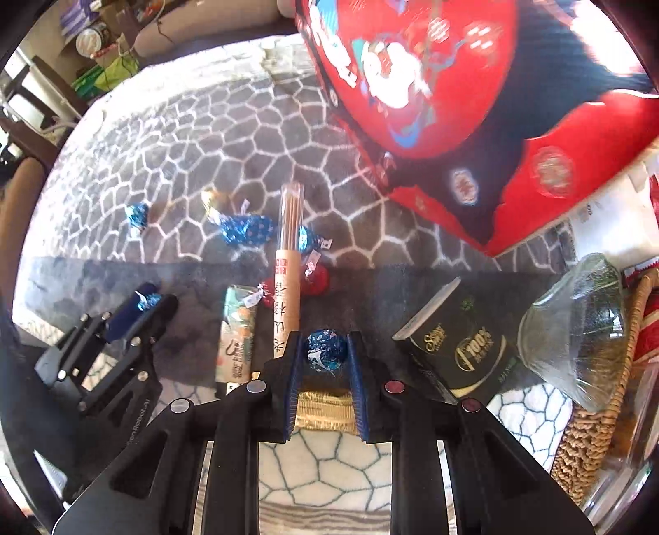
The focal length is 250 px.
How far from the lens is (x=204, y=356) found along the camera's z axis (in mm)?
169

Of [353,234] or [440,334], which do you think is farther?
[353,234]

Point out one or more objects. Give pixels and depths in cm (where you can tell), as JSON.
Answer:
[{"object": "basket", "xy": [597, 432]}, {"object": "glass bowl", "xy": [577, 329]}, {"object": "gold wrapper", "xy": [325, 405], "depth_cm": 14.1}, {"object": "black box", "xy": [461, 350], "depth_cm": 13.4}, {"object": "box lid", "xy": [453, 103]}]

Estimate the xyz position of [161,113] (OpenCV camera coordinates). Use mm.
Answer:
(-224, -221, 245)

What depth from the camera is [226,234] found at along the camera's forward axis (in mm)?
183

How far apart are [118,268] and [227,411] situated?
0.225 metres

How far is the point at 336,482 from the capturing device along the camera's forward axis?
0.461 ft

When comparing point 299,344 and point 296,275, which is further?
point 296,275

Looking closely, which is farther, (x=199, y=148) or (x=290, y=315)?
(x=199, y=148)

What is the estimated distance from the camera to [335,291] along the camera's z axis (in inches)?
6.82

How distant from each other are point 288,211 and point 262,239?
0.108 feet

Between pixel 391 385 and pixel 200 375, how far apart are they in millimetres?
151

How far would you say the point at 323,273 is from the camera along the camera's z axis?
0.171 m

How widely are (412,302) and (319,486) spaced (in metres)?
0.156

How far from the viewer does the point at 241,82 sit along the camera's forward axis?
24.1cm

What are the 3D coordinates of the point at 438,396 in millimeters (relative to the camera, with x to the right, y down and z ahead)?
(80, 86, 149)

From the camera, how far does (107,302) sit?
186 millimetres

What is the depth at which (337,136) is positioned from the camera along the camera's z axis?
206mm
